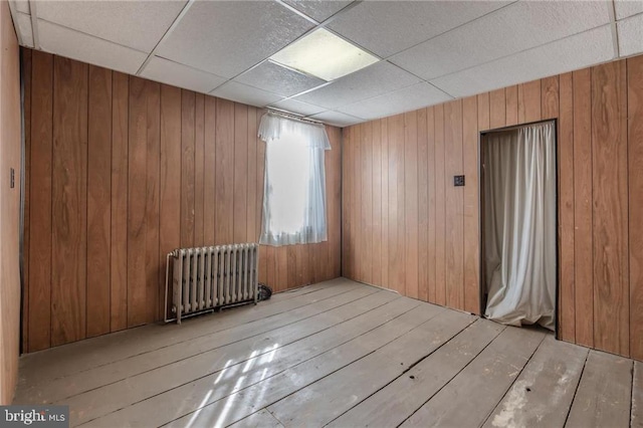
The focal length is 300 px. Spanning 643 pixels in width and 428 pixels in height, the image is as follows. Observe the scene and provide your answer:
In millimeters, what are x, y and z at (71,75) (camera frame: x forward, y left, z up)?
(2449, 2045, 1131)

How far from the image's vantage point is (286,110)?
3.75 m

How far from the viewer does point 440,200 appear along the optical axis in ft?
11.3

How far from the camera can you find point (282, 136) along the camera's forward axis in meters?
3.84

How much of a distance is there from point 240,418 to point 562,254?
286 cm

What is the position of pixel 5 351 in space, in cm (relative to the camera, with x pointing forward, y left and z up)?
(149, 158, -68)

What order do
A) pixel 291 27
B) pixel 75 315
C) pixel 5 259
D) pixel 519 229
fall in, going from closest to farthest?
1. pixel 5 259
2. pixel 291 27
3. pixel 75 315
4. pixel 519 229

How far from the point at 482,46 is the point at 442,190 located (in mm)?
1587

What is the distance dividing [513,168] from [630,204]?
1.01m

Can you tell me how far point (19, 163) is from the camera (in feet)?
6.88

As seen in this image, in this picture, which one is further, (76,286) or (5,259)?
(76,286)

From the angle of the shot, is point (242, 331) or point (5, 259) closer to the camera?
point (5, 259)

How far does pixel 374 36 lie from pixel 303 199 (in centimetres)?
233

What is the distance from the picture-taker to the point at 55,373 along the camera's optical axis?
2029 mm

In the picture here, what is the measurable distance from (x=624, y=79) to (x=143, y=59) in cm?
379

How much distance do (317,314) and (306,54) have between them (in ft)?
8.04

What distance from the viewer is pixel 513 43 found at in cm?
212

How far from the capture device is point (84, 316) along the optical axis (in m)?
2.54

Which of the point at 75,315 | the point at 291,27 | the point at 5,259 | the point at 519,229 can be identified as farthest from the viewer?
the point at 519,229

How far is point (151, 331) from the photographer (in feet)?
8.96

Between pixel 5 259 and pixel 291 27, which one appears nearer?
pixel 5 259

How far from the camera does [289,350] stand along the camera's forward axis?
7.92ft

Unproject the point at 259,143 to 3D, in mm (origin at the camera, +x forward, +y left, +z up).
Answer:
(3682, 761, 872)
